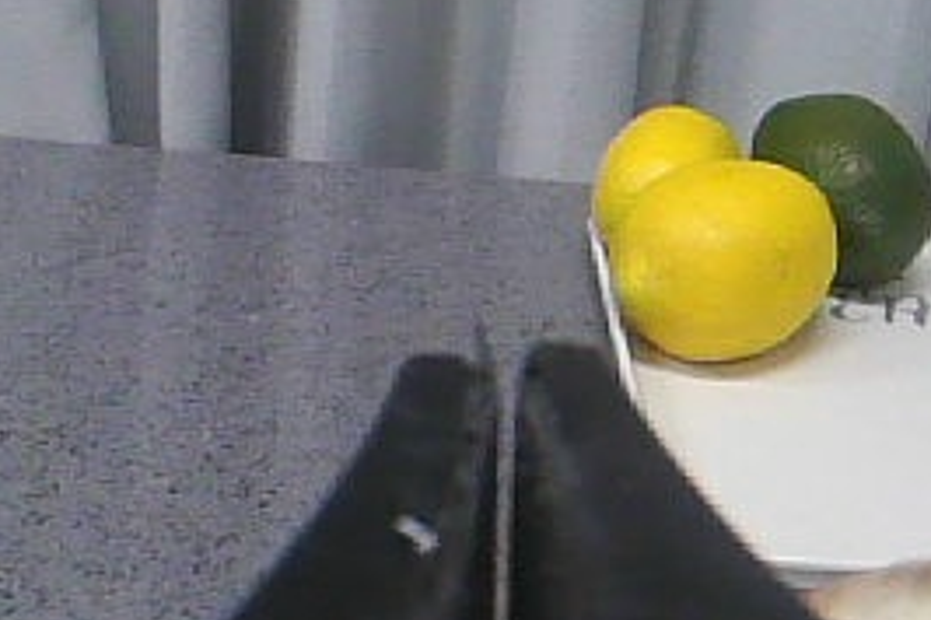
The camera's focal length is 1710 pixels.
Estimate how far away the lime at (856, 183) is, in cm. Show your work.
Actual size ≈ 7.3 cm
Opposite edges: (805, 95), (906, 267)
Size in the image = sqrt((906 - 805)^2 + (267 - 95)^2) = 199 px
Depth = focal length * actual size / size in the image = 1710 * 7.3 / 199 = 62.7 cm
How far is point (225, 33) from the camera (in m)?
0.74
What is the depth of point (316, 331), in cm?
56.9
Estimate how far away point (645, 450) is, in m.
0.10
